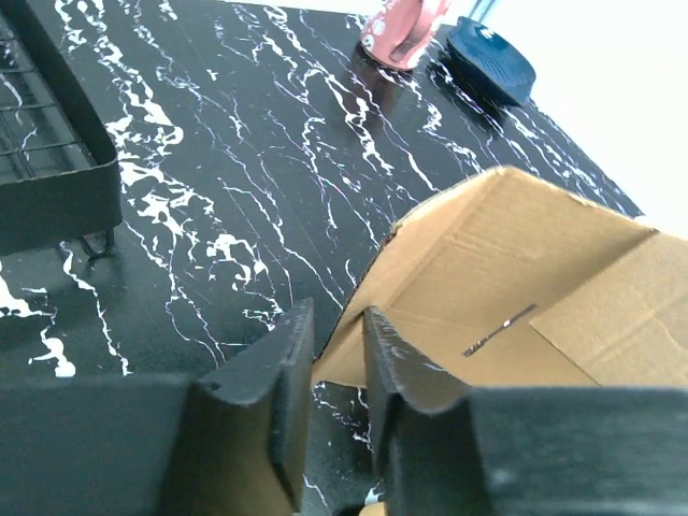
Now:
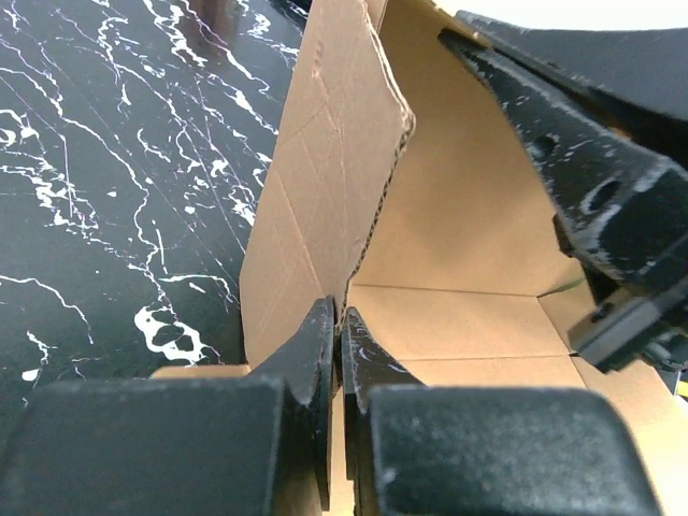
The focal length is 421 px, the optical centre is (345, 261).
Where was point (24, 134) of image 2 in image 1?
[256, 268]
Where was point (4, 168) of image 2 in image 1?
[245, 310]
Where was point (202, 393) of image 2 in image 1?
on the gripper
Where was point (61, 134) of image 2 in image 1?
[285, 267]
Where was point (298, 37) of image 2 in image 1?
[466, 131]
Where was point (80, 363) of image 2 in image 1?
out of view
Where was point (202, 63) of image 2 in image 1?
[389, 171]
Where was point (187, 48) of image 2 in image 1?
[375, 152]
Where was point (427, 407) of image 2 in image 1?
on the gripper
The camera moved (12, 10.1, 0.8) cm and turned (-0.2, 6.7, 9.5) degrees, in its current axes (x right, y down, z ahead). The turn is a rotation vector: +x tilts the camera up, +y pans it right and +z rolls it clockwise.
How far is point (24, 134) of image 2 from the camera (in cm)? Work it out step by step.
Same point in image 1: (256, 268)
Lens distortion: small
Corrected for the turn = (256, 268) rotated by (0.2, -6.7, -9.5) degrees = (206, 286)
Parallax in x = 206 - 24 = 182 px
Pixels from centre = 206 - 345 = -139 px
Depth = (focal length * move right - pixels from centre * move ahead) / parallax = (421 * 12 - (-139) * 0.8) / 182 = (5052 - (-111.2)) / 182 = 5163.2 / 182 = 28.4 cm
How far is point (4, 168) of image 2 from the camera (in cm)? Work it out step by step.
Same point in image 1: (245, 310)
Lens distortion: small
Corrected for the turn = (245, 310) rotated by (0.2, -6.7, -9.5) degrees = (201, 331)
Parallax in x = 201 - 4 = 197 px
Pixels from centre = 201 - 345 = -144 px
Depth = (focal length * move right - pixels from centre * move ahead) / parallax = (421 * 12 - (-144) * 0.8) / 197 = (5052 - (-115.2)) / 197 = 5167.2 / 197 = 26.2 cm
